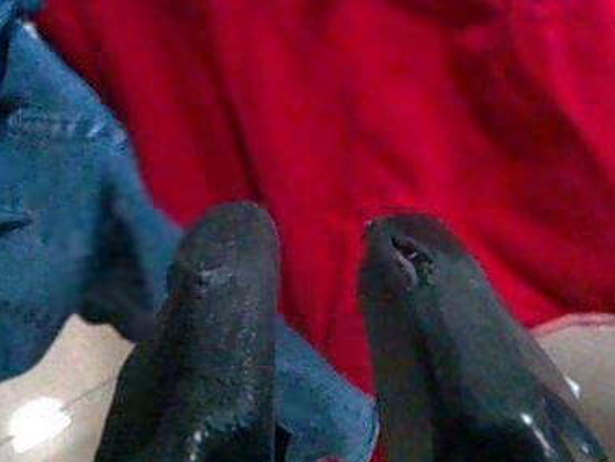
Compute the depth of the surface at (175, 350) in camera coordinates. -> Approx. 7 centimeters.
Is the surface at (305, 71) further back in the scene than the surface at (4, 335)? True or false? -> True.
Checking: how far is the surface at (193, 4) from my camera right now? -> Approx. 37 centimeters.
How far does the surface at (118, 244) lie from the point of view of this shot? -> Approx. 29 centimeters.
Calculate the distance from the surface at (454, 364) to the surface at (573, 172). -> Approx. 31 centimeters.
